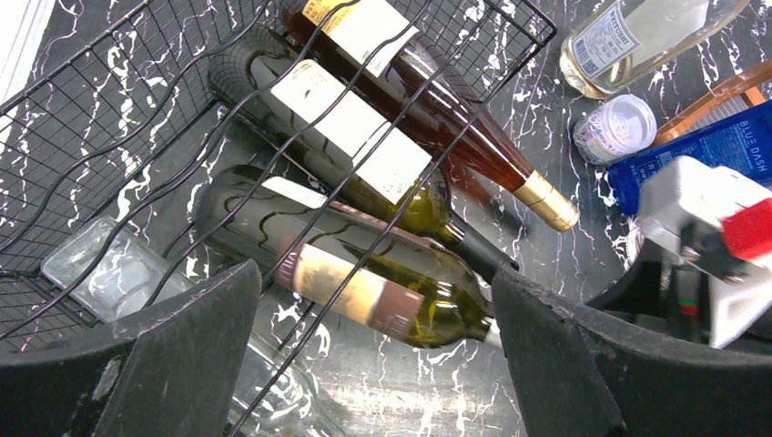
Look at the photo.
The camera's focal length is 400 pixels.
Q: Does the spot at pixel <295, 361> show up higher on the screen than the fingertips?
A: no
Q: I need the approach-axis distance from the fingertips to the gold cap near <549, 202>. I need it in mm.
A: 159
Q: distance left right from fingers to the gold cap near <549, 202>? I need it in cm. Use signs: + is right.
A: 15.6
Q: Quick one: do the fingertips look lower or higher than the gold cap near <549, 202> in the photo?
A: lower
